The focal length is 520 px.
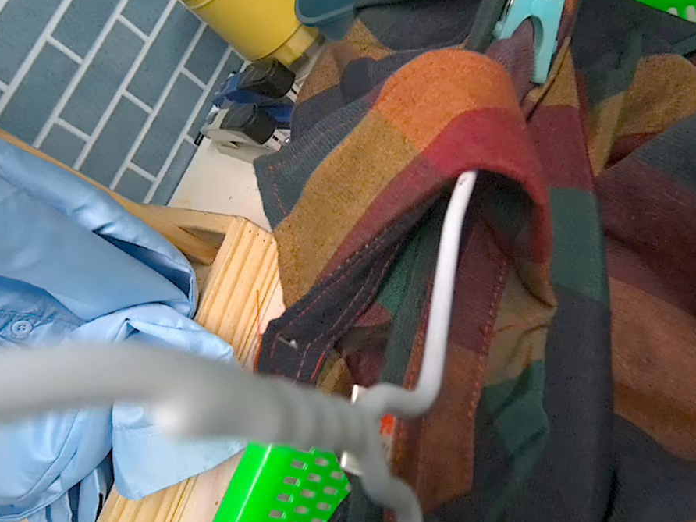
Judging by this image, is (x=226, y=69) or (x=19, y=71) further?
(x=226, y=69)

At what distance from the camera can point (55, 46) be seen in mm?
566

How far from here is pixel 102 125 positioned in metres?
0.608

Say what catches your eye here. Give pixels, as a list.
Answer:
- white wire hanger (437, 295)

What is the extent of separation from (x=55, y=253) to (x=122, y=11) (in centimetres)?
39.9

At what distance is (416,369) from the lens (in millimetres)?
111

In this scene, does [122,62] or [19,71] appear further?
[122,62]

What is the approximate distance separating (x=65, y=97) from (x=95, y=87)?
1.25 inches

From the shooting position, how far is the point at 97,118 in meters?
0.604

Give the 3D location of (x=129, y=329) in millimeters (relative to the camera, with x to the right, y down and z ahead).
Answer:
(-142, 42, 375)

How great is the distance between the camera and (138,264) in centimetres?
35.6

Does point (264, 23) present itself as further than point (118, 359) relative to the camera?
Yes

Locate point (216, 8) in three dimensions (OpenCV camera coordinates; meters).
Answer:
(-0.111, -0.206, 0.465)

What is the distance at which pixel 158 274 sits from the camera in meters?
0.374

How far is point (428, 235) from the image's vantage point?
117 millimetres

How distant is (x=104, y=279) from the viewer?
0.344 m

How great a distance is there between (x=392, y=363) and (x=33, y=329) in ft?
1.308

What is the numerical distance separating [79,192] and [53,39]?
0.329 meters
